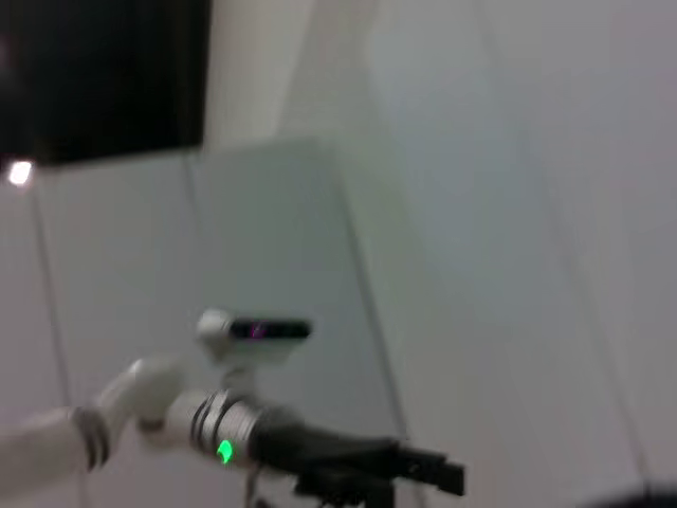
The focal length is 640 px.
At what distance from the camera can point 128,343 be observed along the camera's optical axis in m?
1.46

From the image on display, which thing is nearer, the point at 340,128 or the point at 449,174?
the point at 449,174

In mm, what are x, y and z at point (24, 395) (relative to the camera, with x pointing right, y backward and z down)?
(-693, -1397, 300)

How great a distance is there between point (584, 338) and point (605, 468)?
6.29 inches

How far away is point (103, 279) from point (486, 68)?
3.354ft

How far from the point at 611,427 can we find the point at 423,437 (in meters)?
0.60

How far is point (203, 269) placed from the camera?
5.027 ft

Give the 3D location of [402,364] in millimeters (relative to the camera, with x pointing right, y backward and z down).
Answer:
(119, -1351, 228)

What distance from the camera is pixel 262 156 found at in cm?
166.1

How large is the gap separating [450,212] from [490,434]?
0.36m

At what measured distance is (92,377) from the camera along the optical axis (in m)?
1.42

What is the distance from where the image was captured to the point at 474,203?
961 millimetres

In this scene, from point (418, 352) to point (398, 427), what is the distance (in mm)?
277

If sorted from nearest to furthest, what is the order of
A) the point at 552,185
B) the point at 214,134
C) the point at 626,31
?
1. the point at 626,31
2. the point at 552,185
3. the point at 214,134

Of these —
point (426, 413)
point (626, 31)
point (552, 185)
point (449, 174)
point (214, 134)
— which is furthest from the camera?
point (214, 134)

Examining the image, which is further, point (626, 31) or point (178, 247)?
point (178, 247)

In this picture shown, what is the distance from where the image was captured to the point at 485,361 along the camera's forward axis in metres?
1.01

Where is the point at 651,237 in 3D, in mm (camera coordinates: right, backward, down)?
(307, -650, -19)

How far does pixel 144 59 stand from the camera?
150.70 inches

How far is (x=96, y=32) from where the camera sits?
12.115 ft

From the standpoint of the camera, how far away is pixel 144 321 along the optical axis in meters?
1.48

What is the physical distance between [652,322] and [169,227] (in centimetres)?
117.1

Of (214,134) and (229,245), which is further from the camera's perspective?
(214,134)
